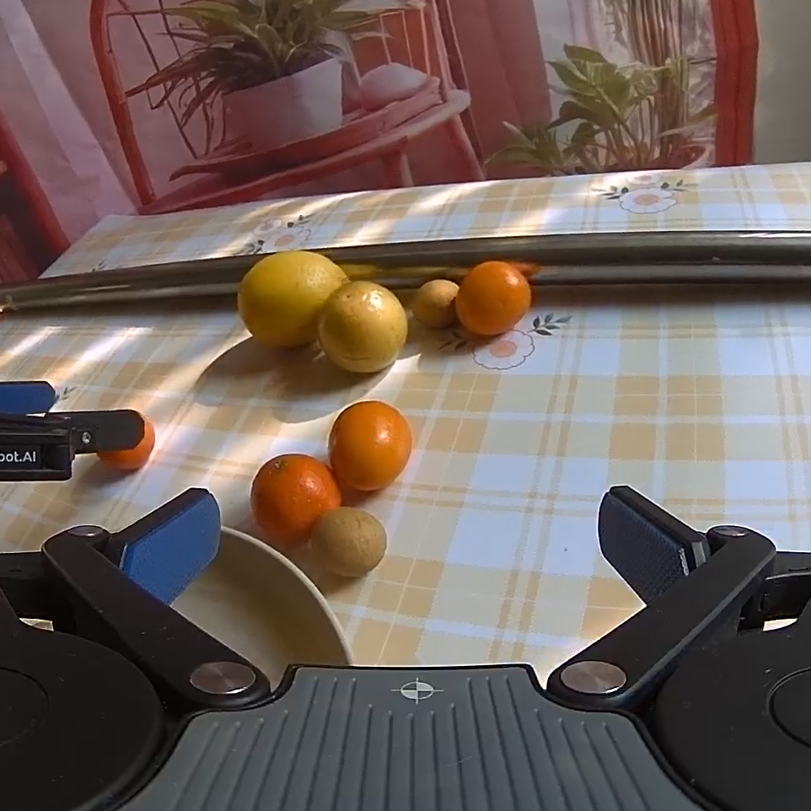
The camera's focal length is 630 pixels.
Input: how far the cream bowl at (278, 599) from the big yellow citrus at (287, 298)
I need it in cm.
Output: 16.4
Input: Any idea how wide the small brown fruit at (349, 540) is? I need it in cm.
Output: 2.7
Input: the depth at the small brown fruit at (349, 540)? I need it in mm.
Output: 221
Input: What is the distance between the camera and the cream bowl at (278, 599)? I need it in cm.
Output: 21.0
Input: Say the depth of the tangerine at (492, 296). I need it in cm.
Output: 30.5
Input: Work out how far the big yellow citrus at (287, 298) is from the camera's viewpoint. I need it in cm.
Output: 32.5
